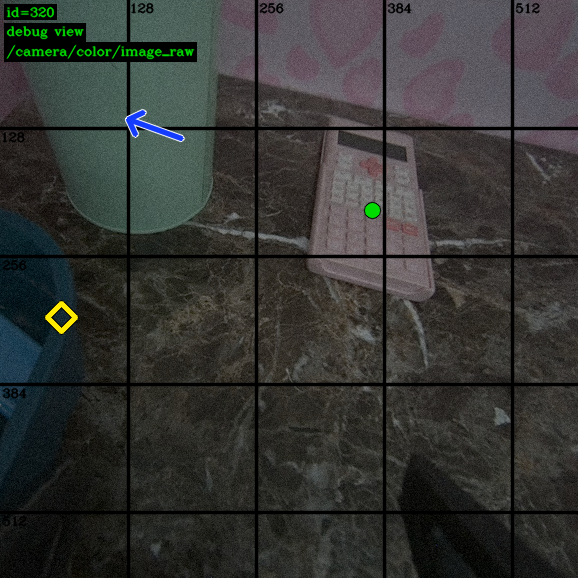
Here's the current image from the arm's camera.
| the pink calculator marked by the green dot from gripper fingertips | 19.4 cm |
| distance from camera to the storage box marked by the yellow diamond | 11.2 cm |
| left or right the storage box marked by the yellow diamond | left |
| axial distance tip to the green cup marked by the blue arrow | 11.0 cm |
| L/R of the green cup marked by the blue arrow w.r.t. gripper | left |
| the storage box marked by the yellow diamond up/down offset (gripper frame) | 2.8 cm up |
